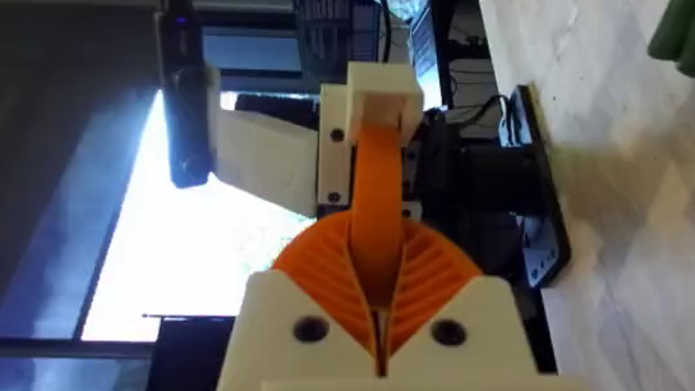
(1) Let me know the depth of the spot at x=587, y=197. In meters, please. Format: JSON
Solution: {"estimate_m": 0.335}
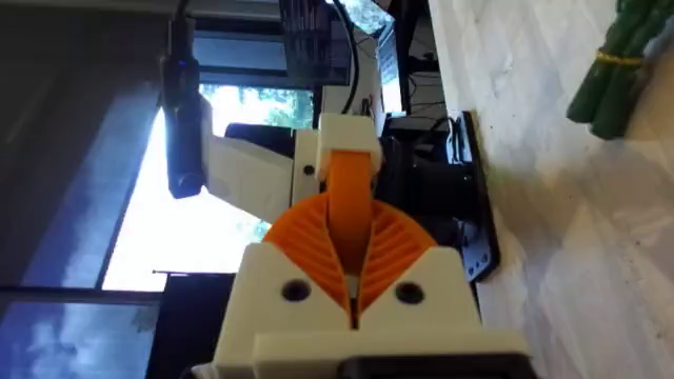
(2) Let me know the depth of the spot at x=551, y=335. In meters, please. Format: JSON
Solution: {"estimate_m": 0.279}
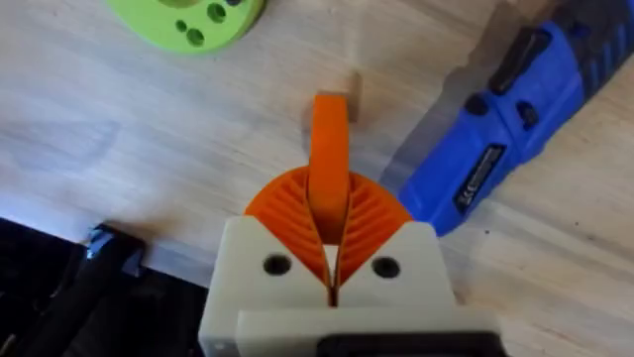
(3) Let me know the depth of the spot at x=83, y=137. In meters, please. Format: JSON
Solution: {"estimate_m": 0.275}
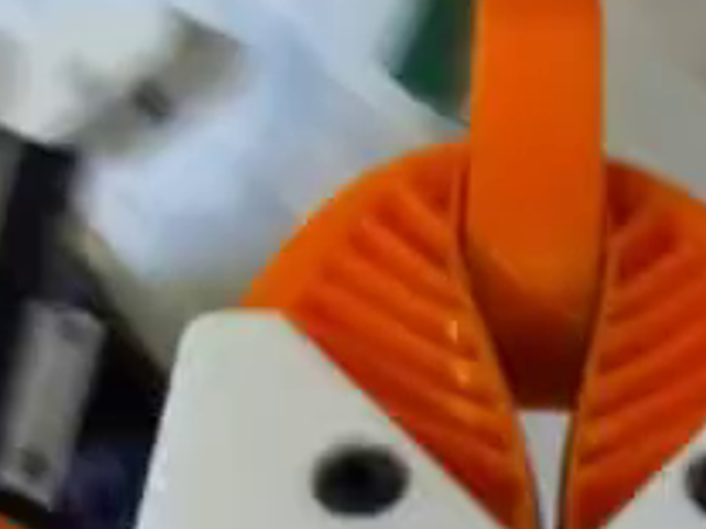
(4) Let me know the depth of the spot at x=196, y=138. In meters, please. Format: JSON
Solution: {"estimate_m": 0.566}
